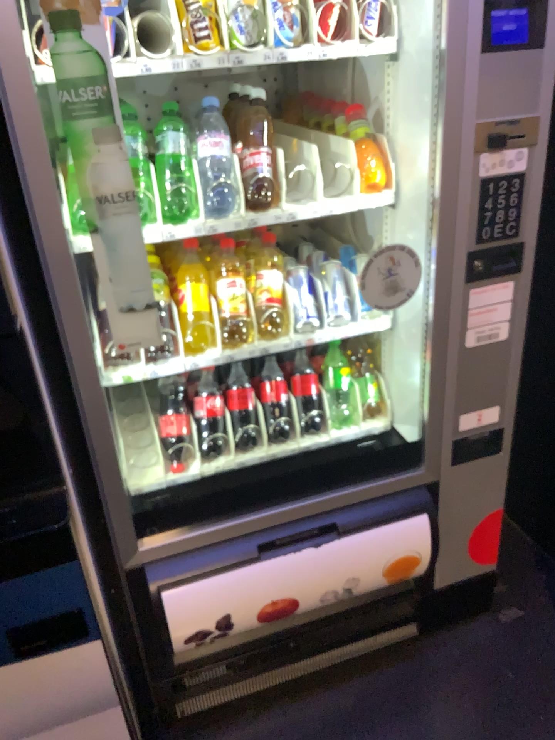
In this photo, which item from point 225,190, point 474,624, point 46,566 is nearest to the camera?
point 46,566

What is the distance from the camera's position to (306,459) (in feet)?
4.67

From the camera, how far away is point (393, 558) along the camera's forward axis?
1335mm

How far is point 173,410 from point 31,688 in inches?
26.9

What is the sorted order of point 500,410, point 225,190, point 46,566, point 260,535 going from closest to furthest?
1. point 46,566
2. point 225,190
3. point 260,535
4. point 500,410

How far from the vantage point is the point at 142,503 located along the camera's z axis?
1227 mm

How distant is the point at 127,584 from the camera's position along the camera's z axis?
4.21 feet

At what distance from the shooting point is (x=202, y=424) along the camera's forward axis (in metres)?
1.44

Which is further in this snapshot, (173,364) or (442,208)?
(173,364)

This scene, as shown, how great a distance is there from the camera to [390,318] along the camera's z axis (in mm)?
1369

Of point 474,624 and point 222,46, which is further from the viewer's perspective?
point 474,624

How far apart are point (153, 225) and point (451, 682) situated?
1250 millimetres

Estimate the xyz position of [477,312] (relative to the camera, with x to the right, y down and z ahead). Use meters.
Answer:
(0.40, -0.10, 1.24)

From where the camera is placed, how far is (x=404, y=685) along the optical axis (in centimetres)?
150

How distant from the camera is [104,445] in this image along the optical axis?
1.11 meters

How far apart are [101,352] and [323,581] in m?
0.65

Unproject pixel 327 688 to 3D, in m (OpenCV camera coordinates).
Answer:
(0.12, 0.79, 1.51)

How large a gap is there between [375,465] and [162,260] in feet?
2.21

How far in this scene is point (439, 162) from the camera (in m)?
1.05

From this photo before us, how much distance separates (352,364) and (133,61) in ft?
2.74

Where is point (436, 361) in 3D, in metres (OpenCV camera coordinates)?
(0.32, 0.00, 1.25)

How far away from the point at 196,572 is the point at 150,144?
0.83 meters

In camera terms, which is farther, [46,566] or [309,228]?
[309,228]
